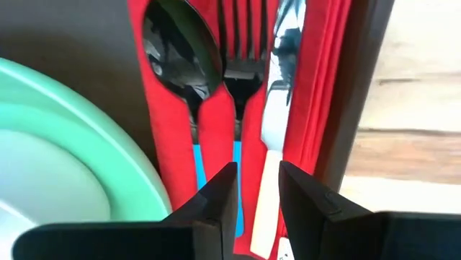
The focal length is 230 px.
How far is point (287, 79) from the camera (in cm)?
13.2
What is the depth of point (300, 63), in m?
0.13
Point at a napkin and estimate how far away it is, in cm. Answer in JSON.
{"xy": [209, 145], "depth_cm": 16.5}
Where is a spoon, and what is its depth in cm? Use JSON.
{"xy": [176, 50], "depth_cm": 13.1}
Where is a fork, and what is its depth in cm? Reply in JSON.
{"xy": [245, 43], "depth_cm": 12.7}
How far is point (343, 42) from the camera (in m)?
0.12
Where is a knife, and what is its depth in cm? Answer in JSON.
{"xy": [277, 102], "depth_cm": 14.1}
